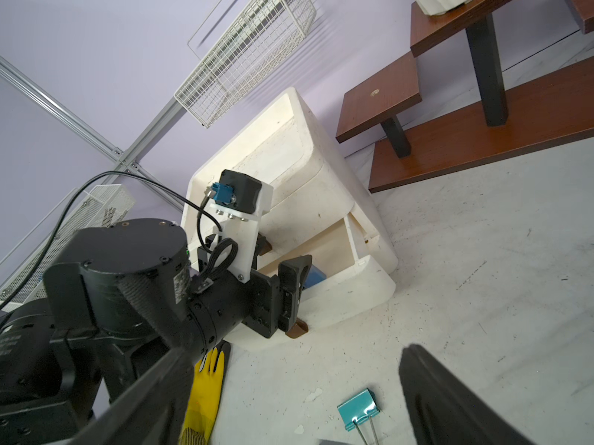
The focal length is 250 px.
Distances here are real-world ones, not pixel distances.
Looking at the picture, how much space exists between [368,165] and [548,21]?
38.0 cm

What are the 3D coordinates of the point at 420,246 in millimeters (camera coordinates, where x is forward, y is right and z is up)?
(419, 205, -37)

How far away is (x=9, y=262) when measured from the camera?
562 mm

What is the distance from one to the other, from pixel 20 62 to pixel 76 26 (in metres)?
0.244

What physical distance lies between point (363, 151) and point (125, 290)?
24.27 inches

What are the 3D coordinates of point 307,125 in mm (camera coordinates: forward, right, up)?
(322, 14, 117)

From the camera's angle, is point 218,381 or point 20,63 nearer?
point 218,381

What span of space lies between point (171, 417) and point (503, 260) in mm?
404

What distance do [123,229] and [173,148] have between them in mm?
690

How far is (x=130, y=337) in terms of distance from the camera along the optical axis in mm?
164

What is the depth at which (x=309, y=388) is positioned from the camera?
408 millimetres

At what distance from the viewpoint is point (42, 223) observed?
2.059 ft

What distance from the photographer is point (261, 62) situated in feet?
1.807

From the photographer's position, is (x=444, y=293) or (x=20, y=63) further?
(x=20, y=63)

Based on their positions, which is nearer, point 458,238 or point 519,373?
point 519,373

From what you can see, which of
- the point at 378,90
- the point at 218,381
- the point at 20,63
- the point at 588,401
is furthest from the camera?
the point at 20,63

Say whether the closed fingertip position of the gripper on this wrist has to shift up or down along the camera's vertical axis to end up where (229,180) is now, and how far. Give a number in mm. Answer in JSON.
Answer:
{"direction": "up", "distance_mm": 88}

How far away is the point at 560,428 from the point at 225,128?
2.511ft

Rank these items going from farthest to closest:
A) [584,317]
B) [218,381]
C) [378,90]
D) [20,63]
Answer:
1. [20,63]
2. [218,381]
3. [378,90]
4. [584,317]

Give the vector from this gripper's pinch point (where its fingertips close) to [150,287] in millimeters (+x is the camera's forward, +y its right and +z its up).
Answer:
(56, -89, 12)

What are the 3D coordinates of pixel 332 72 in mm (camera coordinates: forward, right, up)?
(552, 79, 312)

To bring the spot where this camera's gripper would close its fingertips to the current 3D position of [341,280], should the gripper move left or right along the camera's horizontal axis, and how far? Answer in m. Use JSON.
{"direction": "right", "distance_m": 0.055}

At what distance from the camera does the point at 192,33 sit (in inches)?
20.95

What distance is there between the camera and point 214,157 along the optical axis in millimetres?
471

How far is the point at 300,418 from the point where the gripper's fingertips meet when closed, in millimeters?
375

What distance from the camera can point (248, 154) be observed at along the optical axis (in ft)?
1.525

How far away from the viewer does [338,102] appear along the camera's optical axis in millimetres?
594
